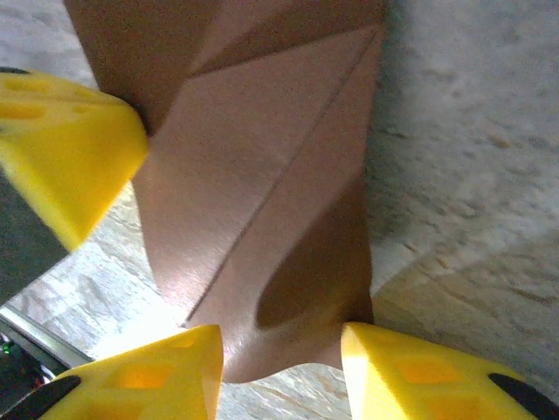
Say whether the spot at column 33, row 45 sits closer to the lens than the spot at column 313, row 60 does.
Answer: no
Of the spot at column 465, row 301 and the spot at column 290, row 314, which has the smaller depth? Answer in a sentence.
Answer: The spot at column 465, row 301 is nearer the lens.
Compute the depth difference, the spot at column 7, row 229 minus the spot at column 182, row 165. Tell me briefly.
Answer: Approximately -2.4 cm.
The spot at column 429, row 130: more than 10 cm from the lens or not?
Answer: no
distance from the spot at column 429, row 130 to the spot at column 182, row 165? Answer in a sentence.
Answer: They're about 6.9 cm apart.
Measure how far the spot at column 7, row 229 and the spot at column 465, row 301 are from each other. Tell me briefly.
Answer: Somewhere around 10.2 cm.
